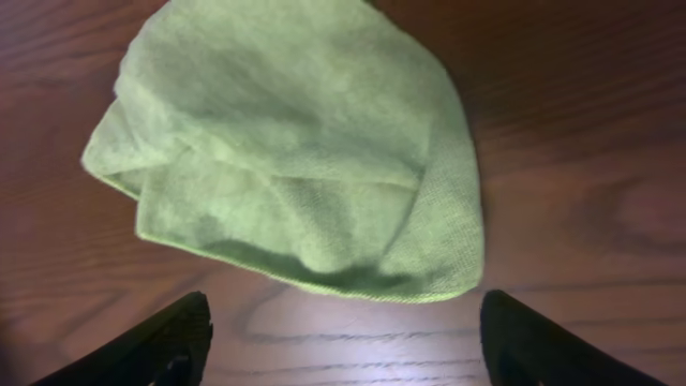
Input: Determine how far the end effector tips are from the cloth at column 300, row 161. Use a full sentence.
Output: The Euclidean distance from the gripper fingertips to the cloth at column 300, row 161 is 12.4 centimeters.
